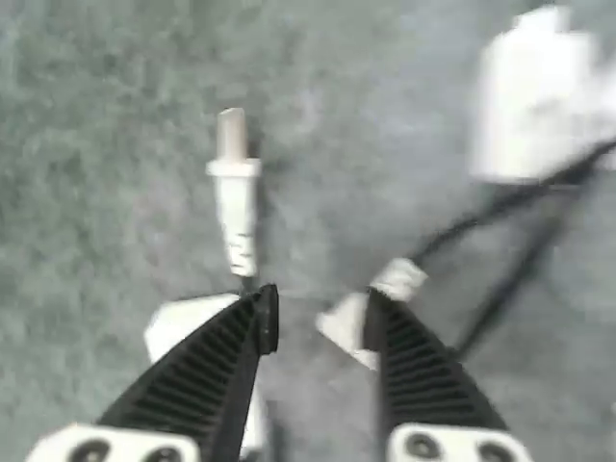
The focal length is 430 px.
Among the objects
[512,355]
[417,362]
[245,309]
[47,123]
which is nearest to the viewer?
[417,362]

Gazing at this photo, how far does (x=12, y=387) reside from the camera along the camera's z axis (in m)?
0.15

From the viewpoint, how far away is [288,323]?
0.519 feet

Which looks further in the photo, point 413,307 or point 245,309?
point 413,307

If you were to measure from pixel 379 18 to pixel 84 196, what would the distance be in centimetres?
11.9

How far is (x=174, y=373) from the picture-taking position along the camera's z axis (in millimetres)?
92

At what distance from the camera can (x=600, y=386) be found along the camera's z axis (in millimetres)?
174

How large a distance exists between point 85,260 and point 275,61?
95mm

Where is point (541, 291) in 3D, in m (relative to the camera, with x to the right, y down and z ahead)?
(0.086, 0.023, 0.168)

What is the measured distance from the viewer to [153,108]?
147 millimetres

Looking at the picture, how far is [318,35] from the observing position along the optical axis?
0.496 feet

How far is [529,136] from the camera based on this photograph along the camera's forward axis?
0.465ft

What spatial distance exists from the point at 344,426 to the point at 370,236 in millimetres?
73

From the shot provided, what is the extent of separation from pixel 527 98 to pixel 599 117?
0.084 feet

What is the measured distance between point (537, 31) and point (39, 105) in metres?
0.17

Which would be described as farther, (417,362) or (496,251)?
(496,251)

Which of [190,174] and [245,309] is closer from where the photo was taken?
[245,309]

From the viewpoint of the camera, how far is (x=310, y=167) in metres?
0.15

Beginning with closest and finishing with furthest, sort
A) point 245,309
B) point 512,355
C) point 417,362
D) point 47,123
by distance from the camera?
point 417,362, point 245,309, point 47,123, point 512,355

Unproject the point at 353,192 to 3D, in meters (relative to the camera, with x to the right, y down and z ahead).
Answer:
(0.013, -0.014, 0.156)

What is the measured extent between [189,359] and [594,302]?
0.16 meters

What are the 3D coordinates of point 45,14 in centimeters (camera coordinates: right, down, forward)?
(-8.9, -7.1, 14.2)

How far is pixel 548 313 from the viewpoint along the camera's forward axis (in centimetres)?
16.9
